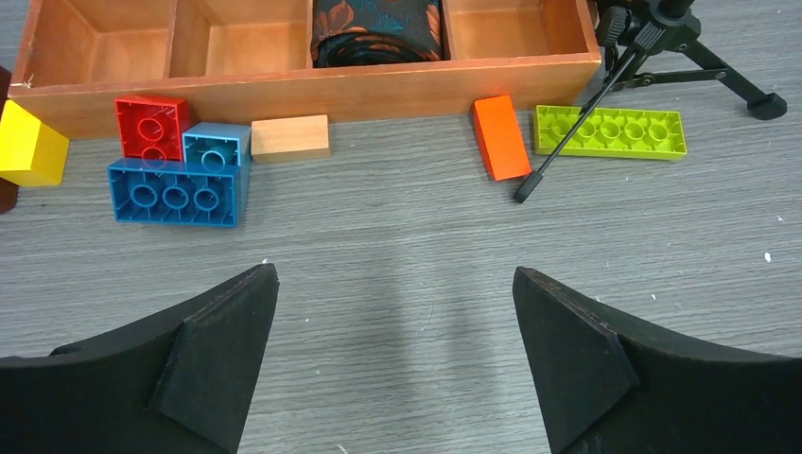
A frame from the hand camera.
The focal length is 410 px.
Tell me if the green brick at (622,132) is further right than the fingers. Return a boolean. true
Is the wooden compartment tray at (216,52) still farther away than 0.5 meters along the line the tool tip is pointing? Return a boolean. false
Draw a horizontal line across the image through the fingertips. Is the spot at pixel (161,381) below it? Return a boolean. true
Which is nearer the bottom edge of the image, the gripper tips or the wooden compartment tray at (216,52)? the gripper tips
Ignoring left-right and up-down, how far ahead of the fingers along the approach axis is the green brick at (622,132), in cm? 14
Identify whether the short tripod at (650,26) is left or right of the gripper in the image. right
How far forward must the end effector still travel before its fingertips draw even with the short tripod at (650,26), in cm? 15
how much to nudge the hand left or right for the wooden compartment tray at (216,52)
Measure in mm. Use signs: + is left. +130
